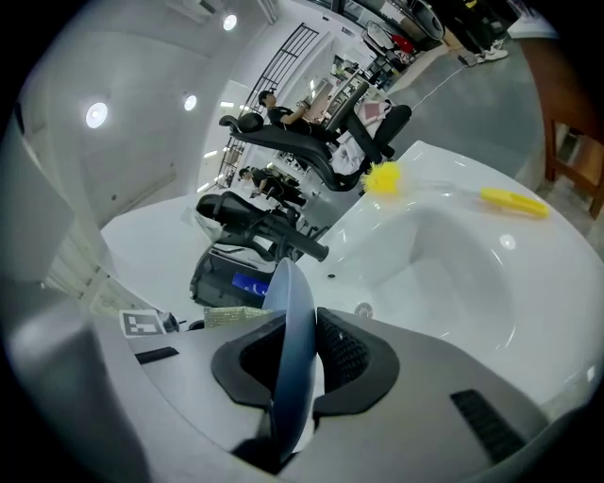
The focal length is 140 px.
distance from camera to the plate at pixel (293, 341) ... 3.2 inches
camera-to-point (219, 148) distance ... 177.4 inches
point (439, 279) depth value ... 7.9 inches
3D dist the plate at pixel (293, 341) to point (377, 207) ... 10.7 inches
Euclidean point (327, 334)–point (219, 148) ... 265.6 inches
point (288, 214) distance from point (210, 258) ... 36.0 inches
